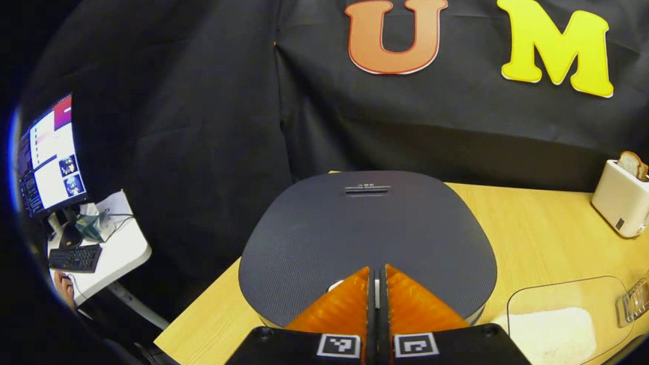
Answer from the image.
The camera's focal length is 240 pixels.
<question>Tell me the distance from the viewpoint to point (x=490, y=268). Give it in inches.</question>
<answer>5in</answer>
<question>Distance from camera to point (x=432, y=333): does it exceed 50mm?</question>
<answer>yes</answer>
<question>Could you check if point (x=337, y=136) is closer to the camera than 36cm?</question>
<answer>no</answer>
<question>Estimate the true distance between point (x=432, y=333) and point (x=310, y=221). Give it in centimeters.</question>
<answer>14cm</answer>
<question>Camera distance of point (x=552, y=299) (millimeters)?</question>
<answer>183mm</answer>
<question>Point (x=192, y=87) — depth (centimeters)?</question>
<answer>62cm</answer>
